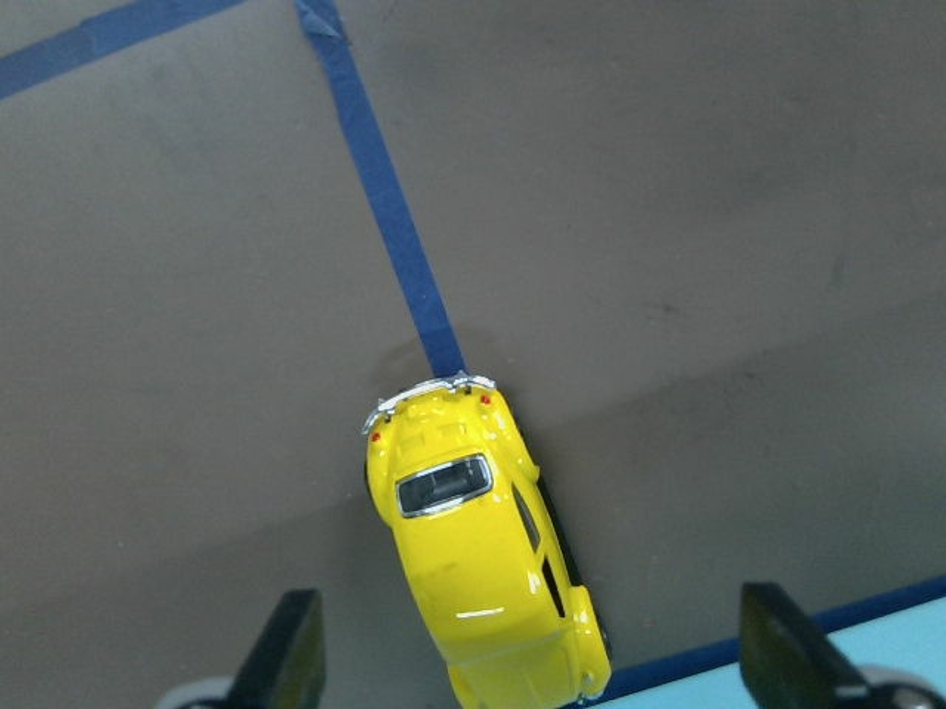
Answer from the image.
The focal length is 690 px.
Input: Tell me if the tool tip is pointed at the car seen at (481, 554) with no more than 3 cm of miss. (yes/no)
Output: yes
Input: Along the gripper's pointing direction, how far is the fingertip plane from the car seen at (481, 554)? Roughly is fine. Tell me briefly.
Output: Approximately 2 cm.
